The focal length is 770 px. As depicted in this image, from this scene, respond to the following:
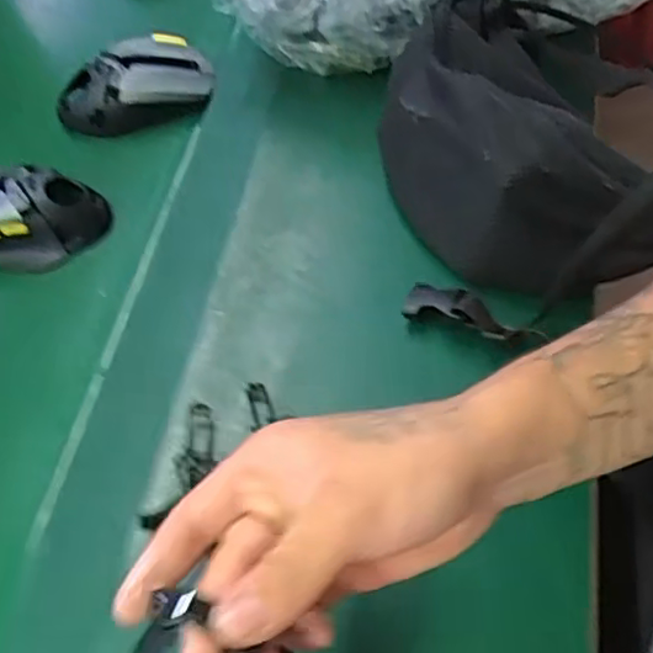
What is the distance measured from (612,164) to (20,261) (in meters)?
0.39

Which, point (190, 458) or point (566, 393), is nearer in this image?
point (566, 393)

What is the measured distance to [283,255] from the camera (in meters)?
0.52

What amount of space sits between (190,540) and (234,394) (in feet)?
0.53

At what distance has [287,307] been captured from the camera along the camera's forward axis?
0.49 meters

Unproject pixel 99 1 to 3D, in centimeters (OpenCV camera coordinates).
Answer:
(-20.6, -29.6, 73.4)

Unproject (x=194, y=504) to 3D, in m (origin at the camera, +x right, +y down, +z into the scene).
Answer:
(-0.053, 0.071, 0.310)

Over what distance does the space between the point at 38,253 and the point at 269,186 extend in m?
0.16

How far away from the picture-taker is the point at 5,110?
105.7 cm

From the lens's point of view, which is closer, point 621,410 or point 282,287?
point 621,410

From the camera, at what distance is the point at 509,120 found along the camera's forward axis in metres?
0.44

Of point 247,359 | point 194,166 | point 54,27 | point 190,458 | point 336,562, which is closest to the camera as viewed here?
point 336,562

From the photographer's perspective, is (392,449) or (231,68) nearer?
(392,449)

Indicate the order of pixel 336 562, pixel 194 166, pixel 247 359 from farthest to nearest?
pixel 194 166, pixel 247 359, pixel 336 562

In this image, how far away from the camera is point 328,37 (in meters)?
0.57

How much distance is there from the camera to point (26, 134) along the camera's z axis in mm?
1087

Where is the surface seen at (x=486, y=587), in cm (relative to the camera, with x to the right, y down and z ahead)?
(8.1, 13.2, 37.8)

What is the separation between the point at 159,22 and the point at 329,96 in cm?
23.5

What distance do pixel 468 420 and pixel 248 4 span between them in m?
0.39

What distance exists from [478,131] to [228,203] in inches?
7.17

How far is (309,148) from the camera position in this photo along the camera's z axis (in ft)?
1.90

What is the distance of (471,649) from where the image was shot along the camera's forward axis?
373mm

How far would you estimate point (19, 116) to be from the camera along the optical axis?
1.06m
